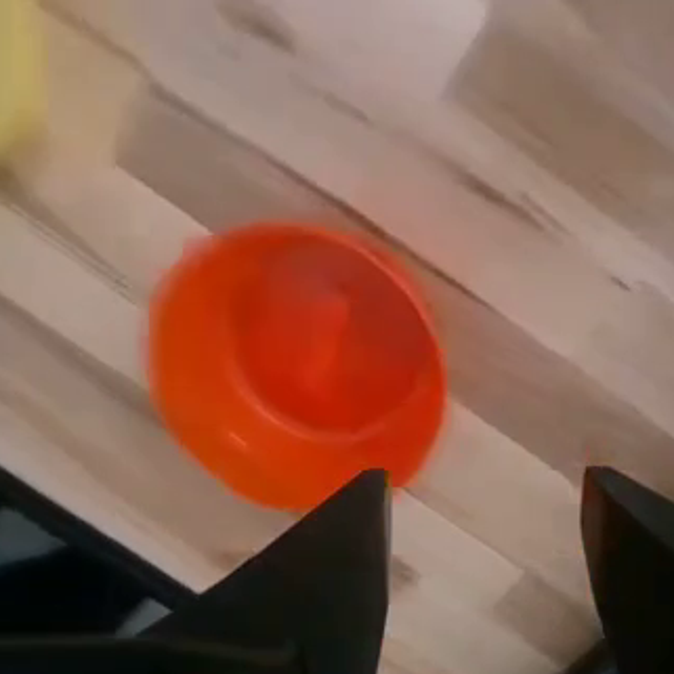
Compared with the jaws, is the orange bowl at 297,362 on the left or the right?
Left for the orange bowl at 297,362.
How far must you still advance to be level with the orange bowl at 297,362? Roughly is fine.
Around 0.20 m forward.
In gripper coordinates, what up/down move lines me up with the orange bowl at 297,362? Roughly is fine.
Shift 0.05 m down.
